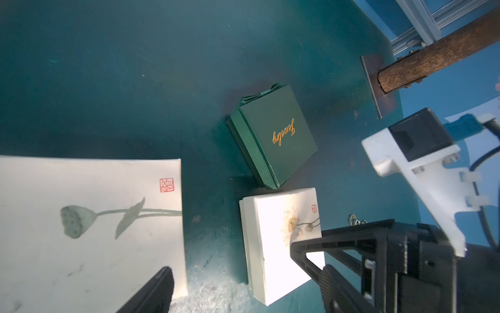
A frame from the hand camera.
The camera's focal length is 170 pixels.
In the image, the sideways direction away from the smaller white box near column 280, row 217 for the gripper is left.
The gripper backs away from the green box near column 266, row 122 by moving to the left.
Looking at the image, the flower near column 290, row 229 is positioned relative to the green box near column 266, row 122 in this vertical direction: down.
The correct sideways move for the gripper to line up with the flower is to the right.
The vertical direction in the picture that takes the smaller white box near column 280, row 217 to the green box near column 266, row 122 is up.
